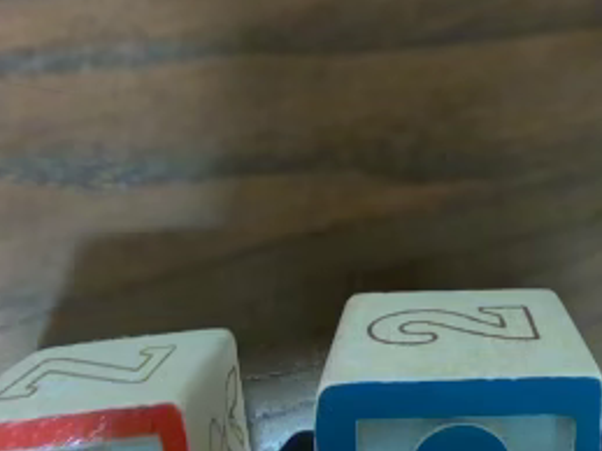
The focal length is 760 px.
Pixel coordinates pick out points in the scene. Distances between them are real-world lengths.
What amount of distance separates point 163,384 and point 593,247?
6.5 cm

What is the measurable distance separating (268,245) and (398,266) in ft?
0.065

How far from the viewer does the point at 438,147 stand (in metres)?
0.112

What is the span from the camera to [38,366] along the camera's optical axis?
11.3cm

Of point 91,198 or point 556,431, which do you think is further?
point 91,198

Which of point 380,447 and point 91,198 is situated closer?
point 380,447

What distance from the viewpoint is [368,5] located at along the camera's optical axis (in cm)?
11.0

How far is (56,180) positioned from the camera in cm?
11.9

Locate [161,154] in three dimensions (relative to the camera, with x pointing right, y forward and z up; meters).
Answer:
(-0.020, 0.117, 0.010)

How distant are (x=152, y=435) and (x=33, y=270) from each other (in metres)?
0.041

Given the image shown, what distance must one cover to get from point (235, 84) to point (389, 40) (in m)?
0.023

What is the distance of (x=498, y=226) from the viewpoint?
0.113 metres

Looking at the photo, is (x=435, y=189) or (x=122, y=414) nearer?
(x=122, y=414)

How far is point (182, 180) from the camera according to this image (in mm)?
117

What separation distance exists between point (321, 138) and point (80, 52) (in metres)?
0.036

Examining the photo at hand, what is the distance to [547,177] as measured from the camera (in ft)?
0.364

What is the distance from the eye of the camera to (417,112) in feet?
0.367

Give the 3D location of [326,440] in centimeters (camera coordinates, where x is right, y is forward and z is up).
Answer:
(0.3, 7.7, -2.1)

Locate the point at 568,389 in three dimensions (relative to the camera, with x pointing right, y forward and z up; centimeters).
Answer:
(2.7, 7.2, -1.6)

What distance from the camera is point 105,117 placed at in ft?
0.383
